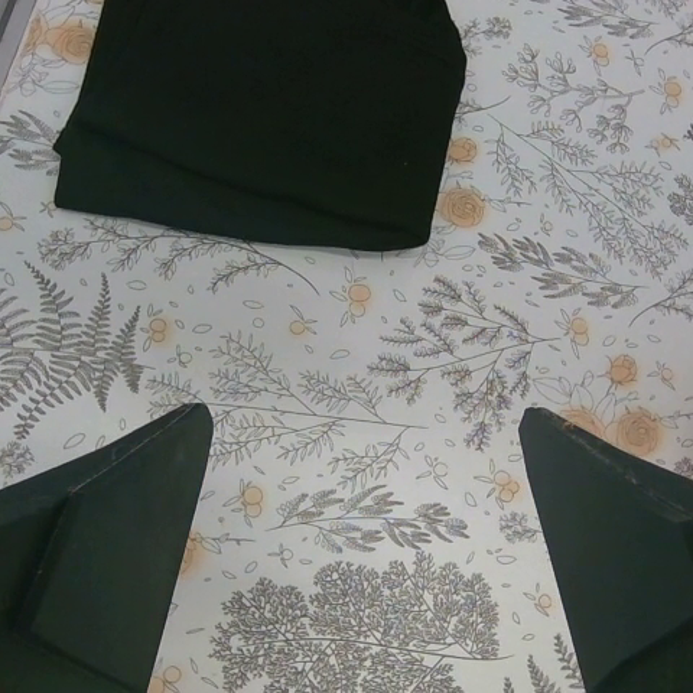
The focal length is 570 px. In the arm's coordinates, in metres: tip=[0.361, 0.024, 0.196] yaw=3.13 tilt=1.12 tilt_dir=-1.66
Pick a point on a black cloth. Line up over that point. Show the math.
Black cloth: pixel (266, 109)
Spot straight below the gripper: (321, 455)
Offset right in the image ≈ -0.039 m
Offset up in the image ≈ 0.200 m
Image right, in the arm's axes = (cos(yaw), sin(yaw)) = (cos(3.13), sin(3.13)) = (-1.000, 0.012)
Image up, in the arm's axes = (-sin(yaw), cos(yaw)) = (-0.012, -1.000)
Move = offset right * image right + offset up * image up = -0.039 * (-1.000, 0.012) + 0.200 * (-0.012, -1.000) = (0.037, -0.200) m
New position = tip + move = (0.361, 0.024) + (0.037, -0.200) = (0.398, -0.176) m
Distance to move = sqrt(0.037^2 + (-0.200)^2) = 0.203 m
Lined up to begin with (within 0.02 m)? 0.203 >= 0.02, so no
